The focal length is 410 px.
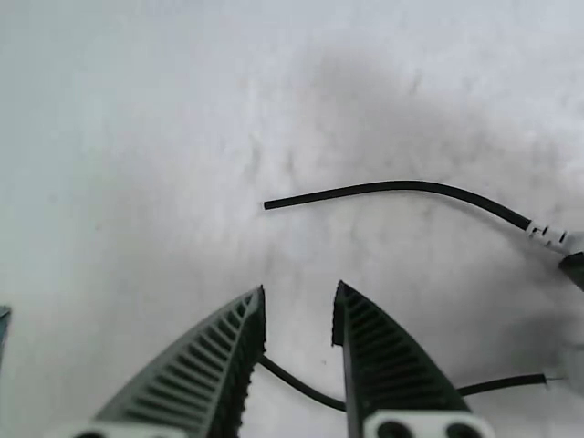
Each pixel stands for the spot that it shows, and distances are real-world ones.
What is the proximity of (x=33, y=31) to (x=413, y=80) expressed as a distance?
20.8cm

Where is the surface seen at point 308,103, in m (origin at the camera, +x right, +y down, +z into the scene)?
(0.012, -0.051, 0.194)

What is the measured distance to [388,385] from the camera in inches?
3.35

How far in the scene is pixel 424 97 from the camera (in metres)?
0.186

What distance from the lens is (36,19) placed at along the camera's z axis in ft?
0.769

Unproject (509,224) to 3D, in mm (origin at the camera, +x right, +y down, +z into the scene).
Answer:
(92, 4, 169)

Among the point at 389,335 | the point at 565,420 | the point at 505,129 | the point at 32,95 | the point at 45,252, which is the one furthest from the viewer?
the point at 32,95

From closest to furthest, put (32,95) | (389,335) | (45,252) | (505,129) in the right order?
(389,335) → (505,129) → (45,252) → (32,95)

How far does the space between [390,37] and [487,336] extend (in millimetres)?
137

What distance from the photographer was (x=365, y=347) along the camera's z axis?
0.323ft

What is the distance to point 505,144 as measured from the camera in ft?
0.577

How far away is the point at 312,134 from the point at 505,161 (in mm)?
82

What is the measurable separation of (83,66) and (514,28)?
0.212 metres

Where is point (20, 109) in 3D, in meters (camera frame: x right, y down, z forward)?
(-0.139, -0.055, 0.221)

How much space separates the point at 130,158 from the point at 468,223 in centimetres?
15.7

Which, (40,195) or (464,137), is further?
(40,195)

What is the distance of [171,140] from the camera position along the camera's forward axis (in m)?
0.202

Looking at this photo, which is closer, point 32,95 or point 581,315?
point 581,315

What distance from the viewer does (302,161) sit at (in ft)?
0.618

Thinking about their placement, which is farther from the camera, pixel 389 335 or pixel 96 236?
pixel 96 236

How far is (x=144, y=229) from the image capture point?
0.632 feet

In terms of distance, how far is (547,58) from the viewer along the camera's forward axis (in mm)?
181

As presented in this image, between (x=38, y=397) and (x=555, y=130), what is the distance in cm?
24.8
